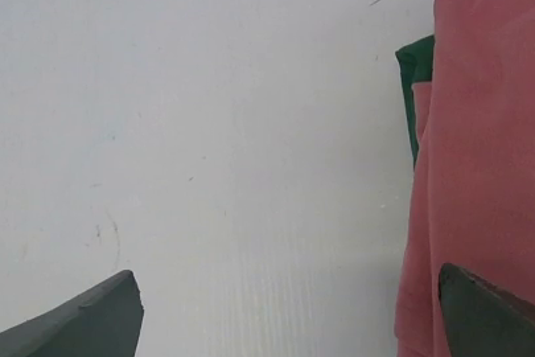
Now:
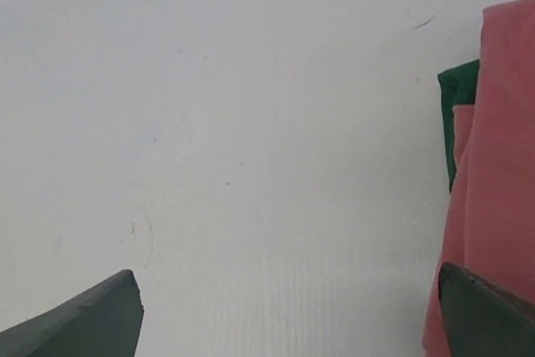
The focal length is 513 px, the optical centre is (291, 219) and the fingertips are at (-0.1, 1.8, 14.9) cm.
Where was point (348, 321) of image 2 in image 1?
[321, 312]
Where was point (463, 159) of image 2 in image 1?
[423, 138]
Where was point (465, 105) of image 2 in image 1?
[424, 82]
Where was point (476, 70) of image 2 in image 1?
[432, 45]
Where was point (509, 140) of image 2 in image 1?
[468, 117]
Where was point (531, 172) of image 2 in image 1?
[492, 148]
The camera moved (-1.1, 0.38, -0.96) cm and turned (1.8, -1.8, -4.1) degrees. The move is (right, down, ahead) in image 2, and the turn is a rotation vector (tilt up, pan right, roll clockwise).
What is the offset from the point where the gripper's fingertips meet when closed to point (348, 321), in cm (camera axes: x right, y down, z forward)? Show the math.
Same point in image 1: (321, 312)
Lens distortion: small
Without the rotation = (321, 312) rotated by (-1.8, 1.8, 4.1) degrees = (330, 331)
Disparity in x = 330 - 348 = -18 px
Pixels from centre = 330 - 291 = 39 px
Depth = (focal length × move right - pixels from centre × move ahead) / disparity = (513 × (-1.1) - 39 × (-0.96)) / (-18) = (-564.3 - (-37.44)) / (-18) = -526.86 / (-18) = 29.3 cm
Right of the camera = (x - centre x) × depth / focal length = (348 - 291) × 29.3 / 513 = 3.3 cm
Down from the camera = (y - centre y) × depth / focal length = (321 - 219) × 29.3 / 513 = 5.8 cm
From the fingertips = (right, down, depth) - fingertips = (3.3, 5.8, 29.3) - (-0.1, 1.8, 14.9) = (3.4, 4.0, 14.4) cm
Between the fingers? no
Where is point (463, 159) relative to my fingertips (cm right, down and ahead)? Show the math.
Same point in image 1: (423, 138)
Lens distortion: small
Without the rotation = (423, 138) rotated by (-1.8, 1.8, 4.1) degrees = (445, 164)
Disparity in x = 445 - 463 = -18 px
Pixels from centre = 445 - 291 = 154 px
Depth = (focal length × move right - pixels from centre × move ahead) / disparity = (513 × (-1.1) - 154 × (-0.96)) / (-18) = (-564.3 - (-147.84)) / (-18) = -416.46 / (-18) = 23.1 cm
Right of the camera = (x - centre x) × depth / focal length = (463 - 291) × 23.1 / 513 = 7.7 cm
Down from the camera = (y - centre y) × depth / focal length = (159 - 219) × 23.1 / 513 = -2.7 cm
From the fingertips = (right, down, depth) - fingertips = (7.7, -2.7, 23.1) - (-0.1, 1.8, 14.9) = (7.8, -4.5, 8.2) cm
Between the fingers? no
